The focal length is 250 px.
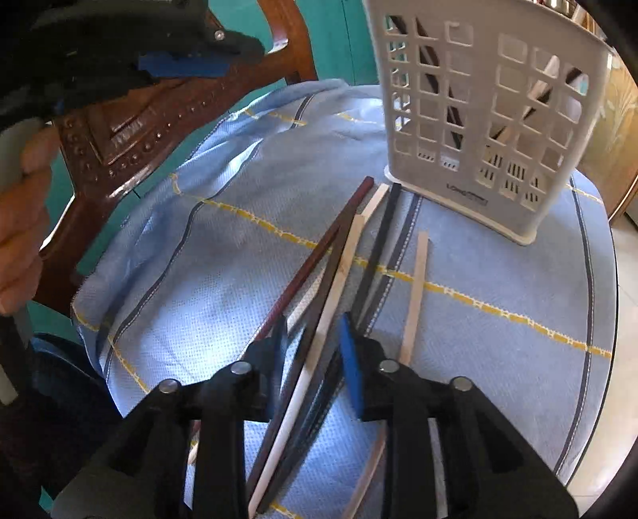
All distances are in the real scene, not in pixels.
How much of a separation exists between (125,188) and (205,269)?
0.101 m

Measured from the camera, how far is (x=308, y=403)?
0.370 feet

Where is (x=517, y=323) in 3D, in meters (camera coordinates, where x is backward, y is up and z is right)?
(-0.106, -0.039, 0.120)

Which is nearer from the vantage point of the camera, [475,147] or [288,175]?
[475,147]

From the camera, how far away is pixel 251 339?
13.7 cm

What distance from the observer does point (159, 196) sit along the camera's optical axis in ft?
0.602

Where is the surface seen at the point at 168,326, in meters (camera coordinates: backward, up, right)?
(-0.150, -0.048, -0.106)

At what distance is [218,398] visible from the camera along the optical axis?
0.062 meters

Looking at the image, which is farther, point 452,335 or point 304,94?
point 304,94

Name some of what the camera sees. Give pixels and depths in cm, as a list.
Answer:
- white perforated plastic utensil basket (490, 119): 9.0 cm
- blue checked cloth (199, 260): 17.3 cm

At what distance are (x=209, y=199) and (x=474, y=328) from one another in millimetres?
225

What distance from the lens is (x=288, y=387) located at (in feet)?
0.391

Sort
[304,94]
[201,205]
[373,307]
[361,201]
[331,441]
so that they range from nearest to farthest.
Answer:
[331,441]
[373,307]
[361,201]
[201,205]
[304,94]

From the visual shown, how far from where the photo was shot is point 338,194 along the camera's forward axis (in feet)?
0.598

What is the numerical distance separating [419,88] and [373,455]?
0.647 ft

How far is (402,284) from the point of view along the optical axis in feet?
0.453

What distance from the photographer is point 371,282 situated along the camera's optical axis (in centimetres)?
14.3

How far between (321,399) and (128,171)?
8.46 inches
